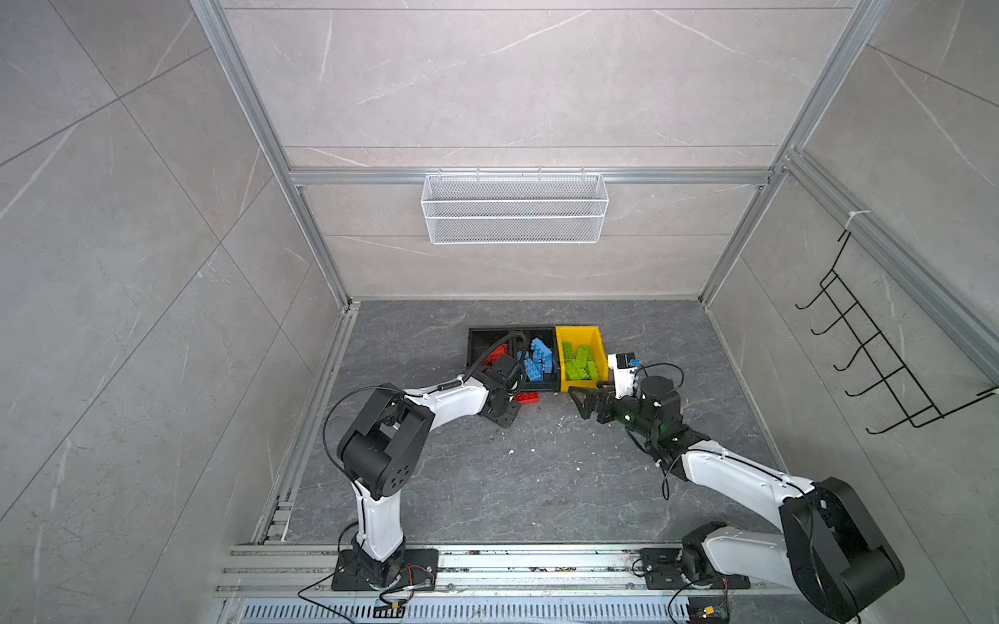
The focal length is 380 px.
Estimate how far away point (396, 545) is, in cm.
64.4
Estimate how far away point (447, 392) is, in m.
0.608
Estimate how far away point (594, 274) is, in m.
1.201
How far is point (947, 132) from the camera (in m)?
0.592
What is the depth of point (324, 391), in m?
1.037
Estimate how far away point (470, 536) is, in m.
0.792
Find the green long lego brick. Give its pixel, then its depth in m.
(583, 353), 1.055 m
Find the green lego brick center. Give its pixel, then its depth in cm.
(576, 369), 103.4 cm
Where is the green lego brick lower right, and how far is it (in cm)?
(593, 369), 101.9 cm
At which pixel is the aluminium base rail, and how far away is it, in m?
(258, 584), 0.735 m
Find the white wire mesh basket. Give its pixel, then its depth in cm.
(456, 213), 90.3 cm
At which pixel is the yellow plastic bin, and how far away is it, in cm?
(591, 337), 107.3 cm
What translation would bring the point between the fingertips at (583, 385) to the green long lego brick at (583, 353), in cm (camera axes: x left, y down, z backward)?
-3.9, -6.1, -19.6
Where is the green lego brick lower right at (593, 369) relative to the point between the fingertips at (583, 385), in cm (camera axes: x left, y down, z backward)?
-6.0, -1.8, -16.0
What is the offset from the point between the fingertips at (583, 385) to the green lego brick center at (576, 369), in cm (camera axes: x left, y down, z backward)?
-1.6, -1.8, -17.5
